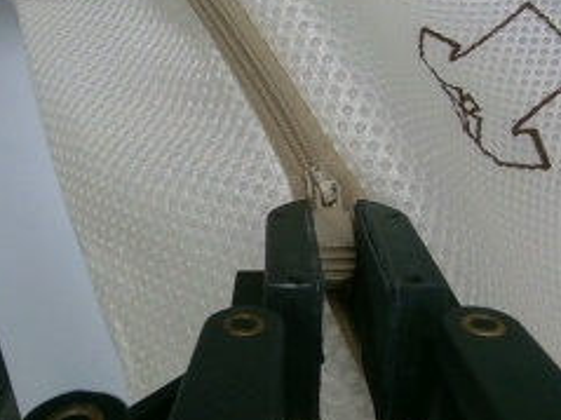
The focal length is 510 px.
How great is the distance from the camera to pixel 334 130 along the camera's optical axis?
0.399 ft

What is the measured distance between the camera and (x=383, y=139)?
13.0cm

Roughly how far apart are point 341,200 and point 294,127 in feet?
0.08

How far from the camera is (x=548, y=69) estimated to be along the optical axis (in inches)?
7.15

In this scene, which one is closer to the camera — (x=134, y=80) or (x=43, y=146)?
(x=134, y=80)

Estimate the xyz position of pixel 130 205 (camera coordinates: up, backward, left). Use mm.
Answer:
(1, -146, 43)

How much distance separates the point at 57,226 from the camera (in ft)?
0.62

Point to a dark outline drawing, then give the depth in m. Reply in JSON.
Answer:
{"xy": [501, 90], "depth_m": 0.182}

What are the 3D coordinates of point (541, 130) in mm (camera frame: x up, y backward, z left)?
(28, -176, -91)

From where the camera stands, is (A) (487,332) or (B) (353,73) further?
(B) (353,73)

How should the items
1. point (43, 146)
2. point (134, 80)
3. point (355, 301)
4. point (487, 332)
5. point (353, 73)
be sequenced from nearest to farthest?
point (487, 332)
point (355, 301)
point (353, 73)
point (134, 80)
point (43, 146)

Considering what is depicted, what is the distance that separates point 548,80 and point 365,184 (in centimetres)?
11.0

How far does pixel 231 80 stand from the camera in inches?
5.66

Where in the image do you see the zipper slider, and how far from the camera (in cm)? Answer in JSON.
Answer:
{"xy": [325, 195], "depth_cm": 10.3}

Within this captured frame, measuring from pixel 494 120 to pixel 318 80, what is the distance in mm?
79

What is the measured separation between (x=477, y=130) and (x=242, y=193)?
0.10 meters

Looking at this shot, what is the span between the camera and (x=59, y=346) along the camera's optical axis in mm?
176

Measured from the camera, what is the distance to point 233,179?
0.447ft

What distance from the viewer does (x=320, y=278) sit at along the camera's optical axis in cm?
7.7
